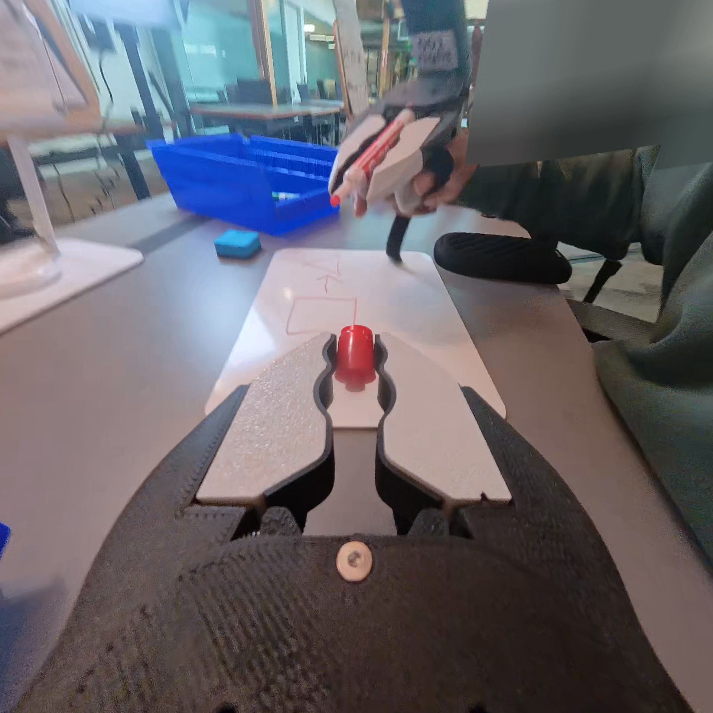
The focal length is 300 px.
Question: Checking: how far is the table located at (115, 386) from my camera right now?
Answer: 24.0 centimeters

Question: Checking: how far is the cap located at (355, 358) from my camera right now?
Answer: 12.7 centimeters

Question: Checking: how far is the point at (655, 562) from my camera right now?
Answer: 16.0 centimeters

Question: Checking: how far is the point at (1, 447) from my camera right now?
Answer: 19.7 centimeters

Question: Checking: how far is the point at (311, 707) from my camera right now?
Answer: 3.7 centimeters

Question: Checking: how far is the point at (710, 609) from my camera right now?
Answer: 14.5 centimeters

